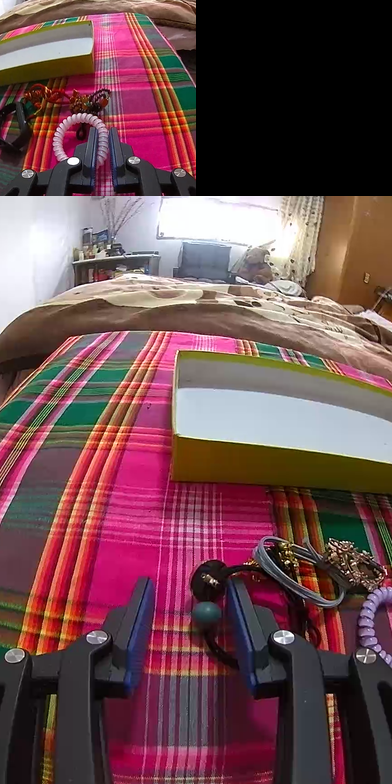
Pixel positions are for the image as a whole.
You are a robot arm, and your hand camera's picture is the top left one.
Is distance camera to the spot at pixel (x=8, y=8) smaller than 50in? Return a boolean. False
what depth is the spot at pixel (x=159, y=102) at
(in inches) 6
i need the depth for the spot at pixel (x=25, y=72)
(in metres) 0.20
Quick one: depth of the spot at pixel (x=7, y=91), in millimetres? 206
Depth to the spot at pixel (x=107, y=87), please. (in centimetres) 19
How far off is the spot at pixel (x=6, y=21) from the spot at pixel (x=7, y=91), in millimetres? 806
